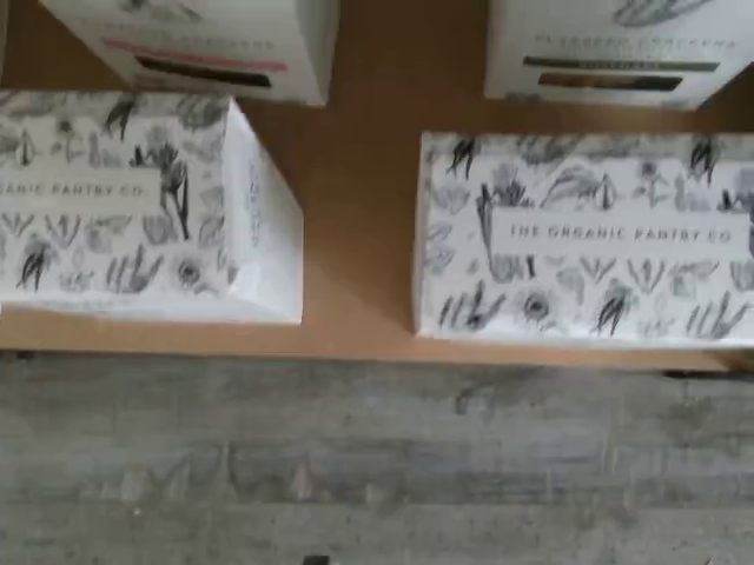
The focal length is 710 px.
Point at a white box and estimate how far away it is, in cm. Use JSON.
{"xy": [268, 50], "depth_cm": 34.0}
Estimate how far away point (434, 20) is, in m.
0.416
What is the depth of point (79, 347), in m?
0.409
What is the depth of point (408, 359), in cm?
40.6
